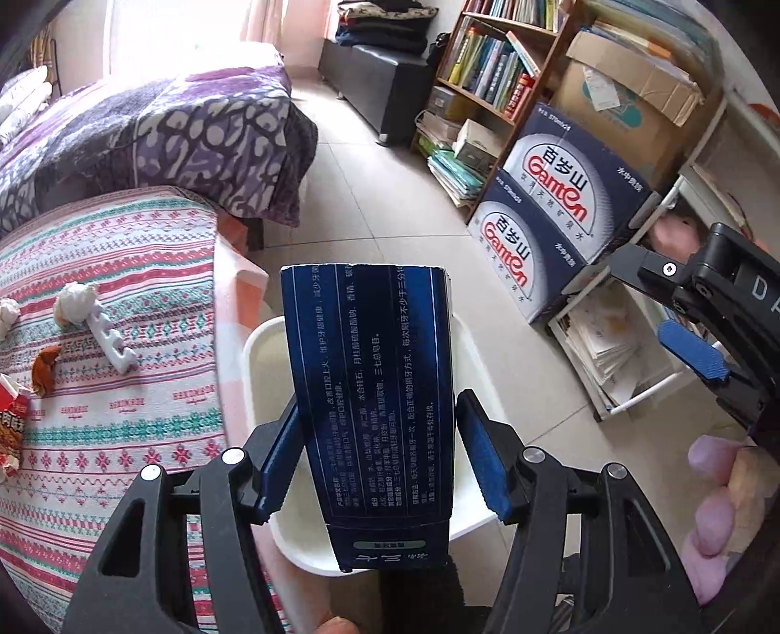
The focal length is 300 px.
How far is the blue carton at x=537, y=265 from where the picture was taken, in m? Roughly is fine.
about 0.66m

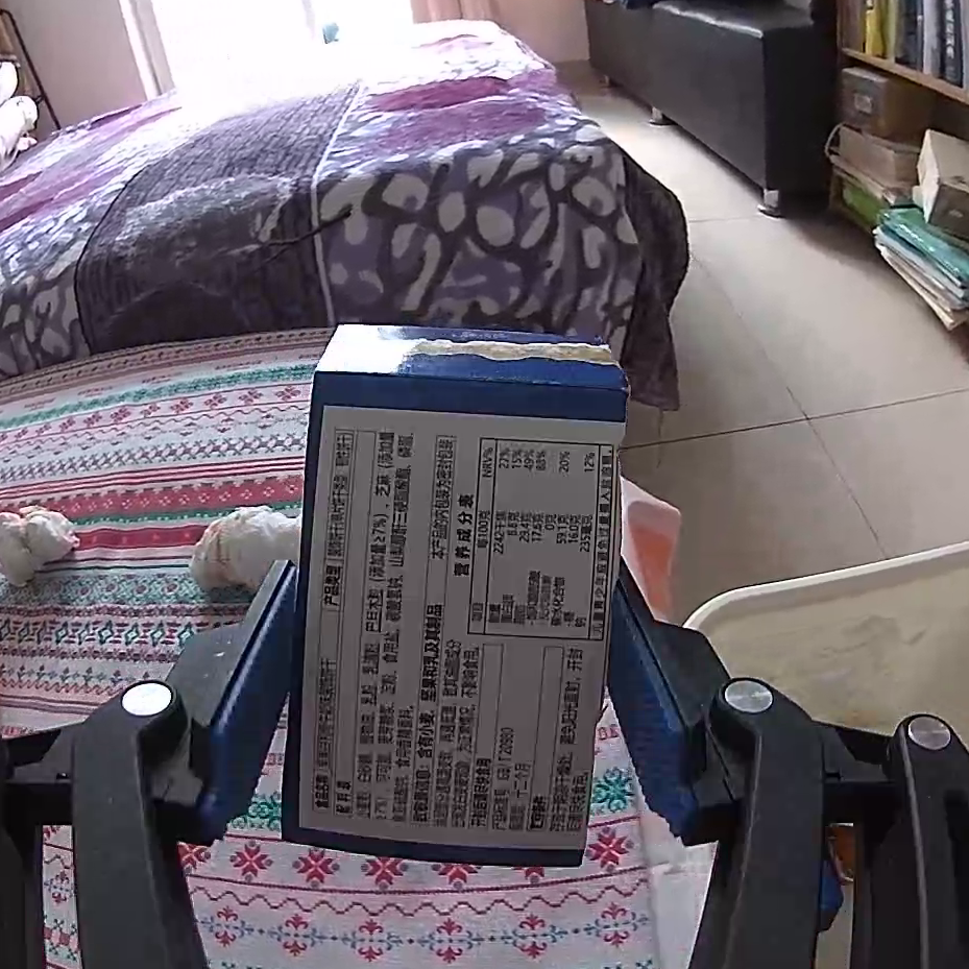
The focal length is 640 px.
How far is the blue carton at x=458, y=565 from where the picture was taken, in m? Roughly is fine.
about 0.10m

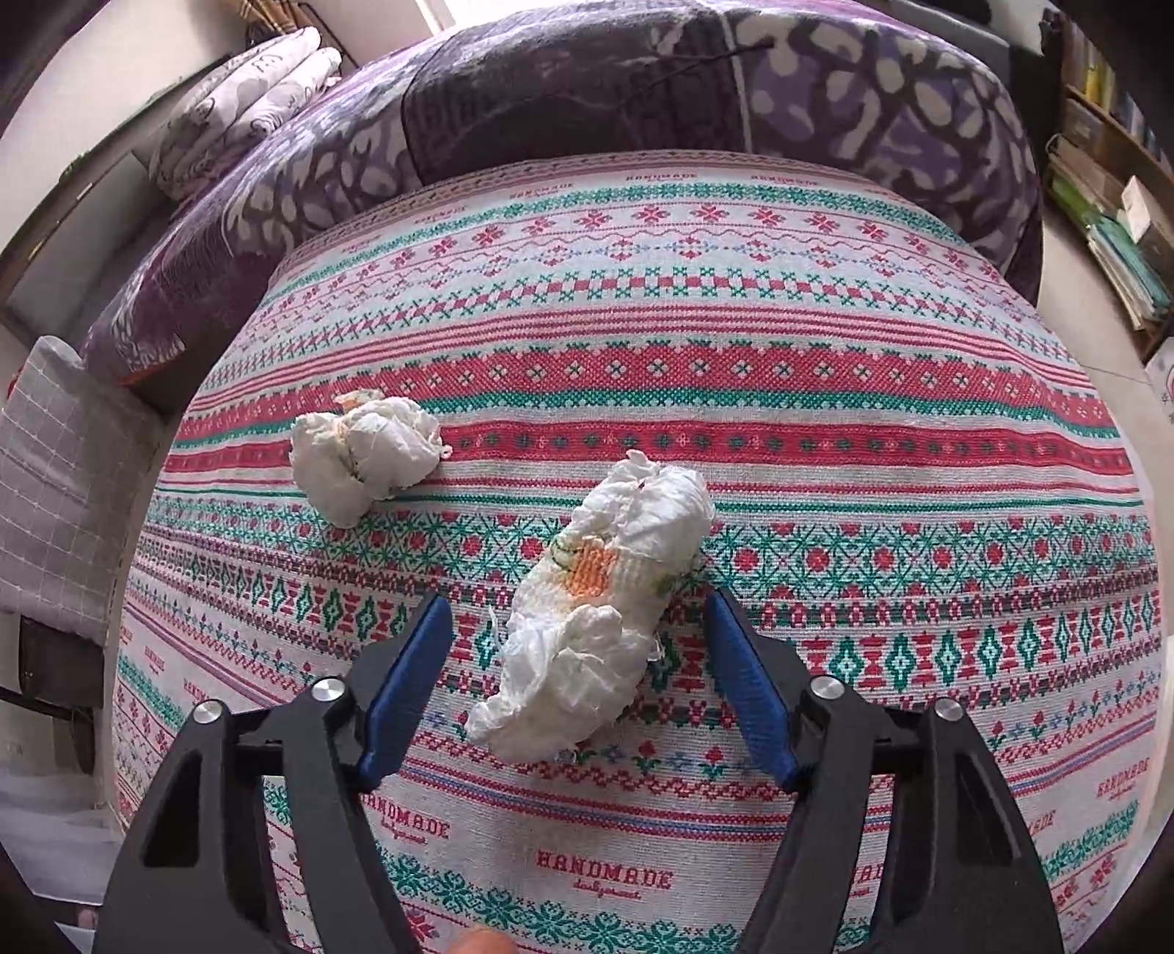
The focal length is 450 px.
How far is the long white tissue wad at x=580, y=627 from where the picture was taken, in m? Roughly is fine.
about 0.10m

